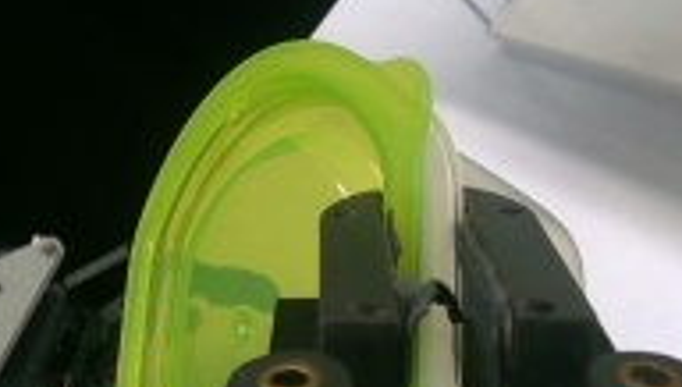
Prompt: I want to know how far point (58, 140) is from the camera. No need to be exact.
Response: 1176 mm

Prompt: Of point (229, 1) and point (90, 335), is the latter farther from the camera?
Response: no

Prompt: So how far is point (58, 140) from point (90, 335)? No need to be exact.
Response: 901 mm

